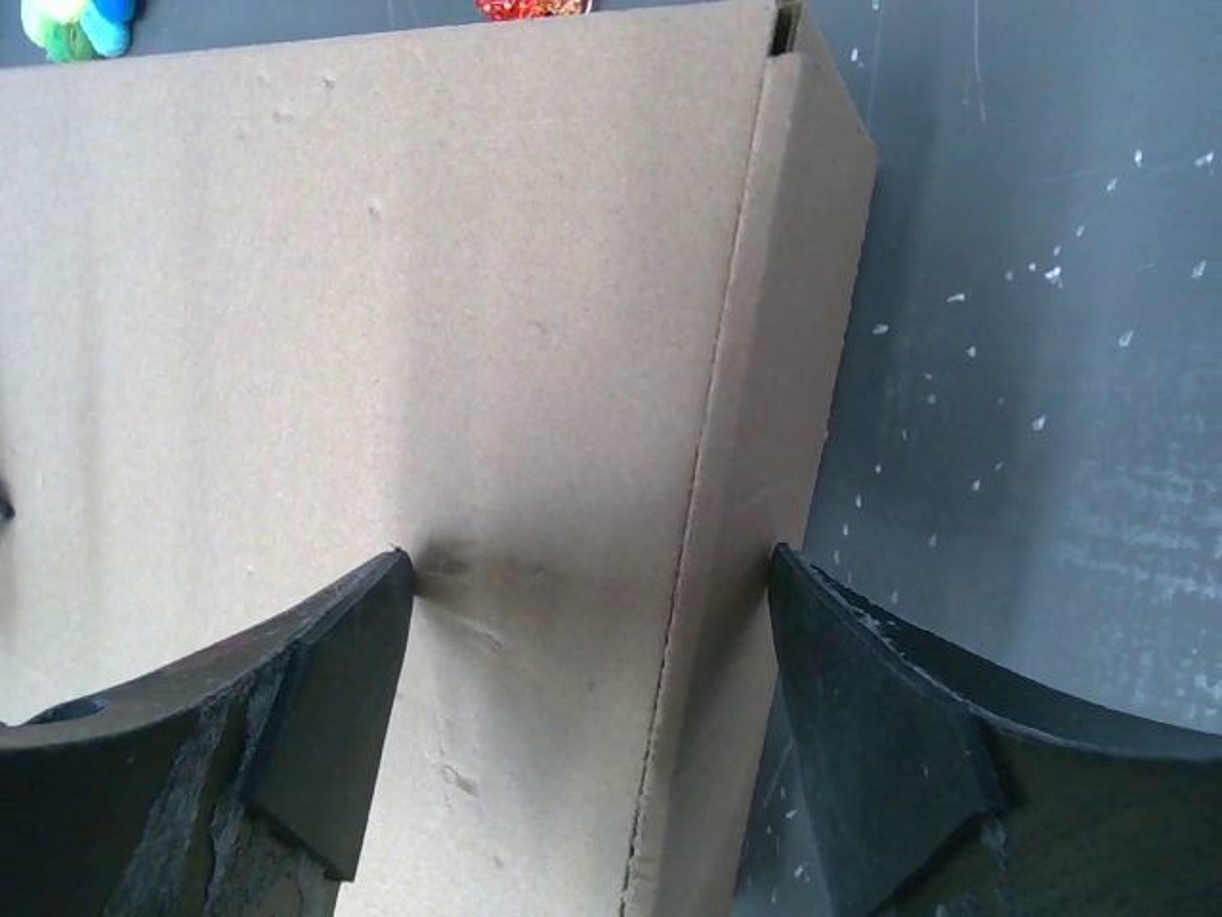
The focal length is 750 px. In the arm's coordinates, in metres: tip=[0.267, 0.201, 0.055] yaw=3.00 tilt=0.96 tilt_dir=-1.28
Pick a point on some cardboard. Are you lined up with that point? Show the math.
Cardboard: pixel (485, 297)
Where the gripper would land if lowered vertically: (592, 566)
Gap right in the image: about -0.010 m
Gap up in the image: about 0.050 m
Image right, in the arm's axes = (cos(yaw), sin(yaw)) = (cos(3.00), sin(3.00)) = (-0.990, 0.141)
Image up, in the arm's axes = (-sin(yaw), cos(yaw)) = (-0.141, -0.990)
Move = gap right * image right + gap up * image up = -0.010 * (-0.990, 0.141) + 0.050 * (-0.141, -0.990) = (0.003, -0.051) m
Target = tip + move = (0.267, 0.201) + (0.003, -0.051) = (0.270, 0.150) m
Distance to move = sqrt(0.003^2 + (-0.051)^2) = 0.051 m
Lined up (within 0.02 m)? 0.051 >= 0.02, so no
